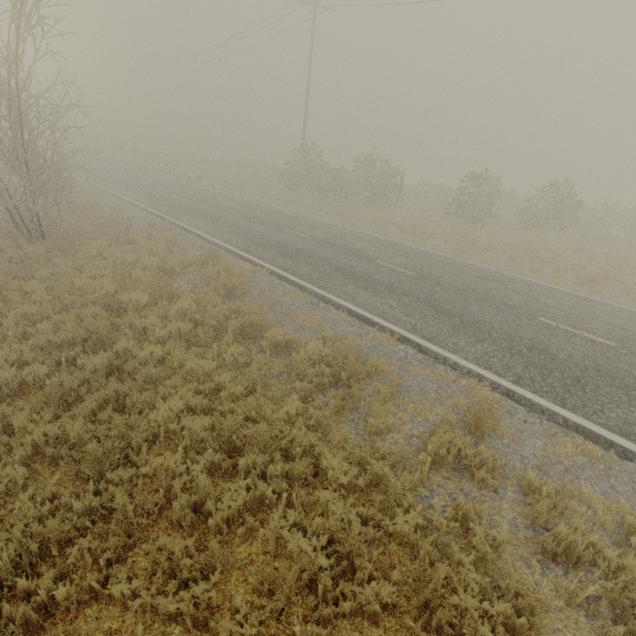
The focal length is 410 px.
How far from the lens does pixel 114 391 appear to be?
7056mm

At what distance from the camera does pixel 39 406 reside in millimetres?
6297

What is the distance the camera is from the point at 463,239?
18516 millimetres

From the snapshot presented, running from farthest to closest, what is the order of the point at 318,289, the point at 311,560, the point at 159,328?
the point at 318,289 → the point at 159,328 → the point at 311,560

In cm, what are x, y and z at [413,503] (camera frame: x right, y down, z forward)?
(121, 239, 522)

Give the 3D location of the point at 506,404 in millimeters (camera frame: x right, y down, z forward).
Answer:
(3469, 1622, 7844)

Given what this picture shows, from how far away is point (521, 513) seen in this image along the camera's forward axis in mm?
5301

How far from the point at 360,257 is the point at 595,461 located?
10.6 m

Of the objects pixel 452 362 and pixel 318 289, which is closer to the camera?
pixel 452 362

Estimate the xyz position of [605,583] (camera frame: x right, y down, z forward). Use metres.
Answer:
(2.90, 2.70, 4.21)

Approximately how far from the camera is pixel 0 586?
3.87 meters

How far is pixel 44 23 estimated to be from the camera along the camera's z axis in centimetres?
1460

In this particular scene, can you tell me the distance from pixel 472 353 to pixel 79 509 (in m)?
7.95

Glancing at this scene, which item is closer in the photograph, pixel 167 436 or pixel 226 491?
pixel 226 491

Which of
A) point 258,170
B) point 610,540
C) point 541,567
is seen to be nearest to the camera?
point 541,567

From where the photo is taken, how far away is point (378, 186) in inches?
1090

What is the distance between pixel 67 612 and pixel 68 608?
9cm

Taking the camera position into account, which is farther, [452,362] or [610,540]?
[452,362]

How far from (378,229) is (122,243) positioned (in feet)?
41.4

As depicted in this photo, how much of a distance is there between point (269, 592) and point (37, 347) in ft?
22.9

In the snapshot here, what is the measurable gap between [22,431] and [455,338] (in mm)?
8793

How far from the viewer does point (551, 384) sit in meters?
8.28
